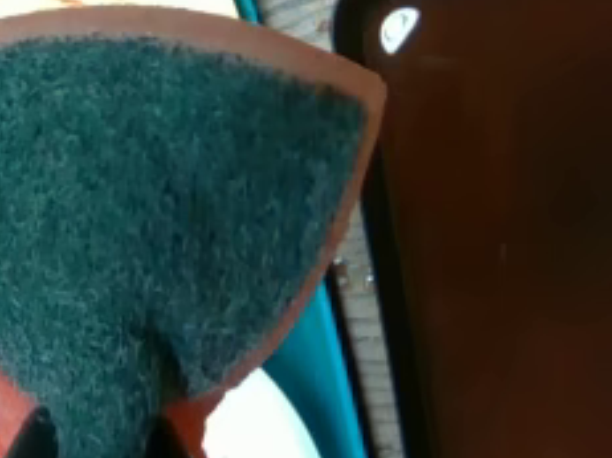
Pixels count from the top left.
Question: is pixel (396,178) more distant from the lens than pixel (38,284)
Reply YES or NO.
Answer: YES.

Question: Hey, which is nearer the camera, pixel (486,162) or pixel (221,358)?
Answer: Pixel (221,358).

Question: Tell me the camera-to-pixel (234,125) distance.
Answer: Roughly 8.4 centimeters.

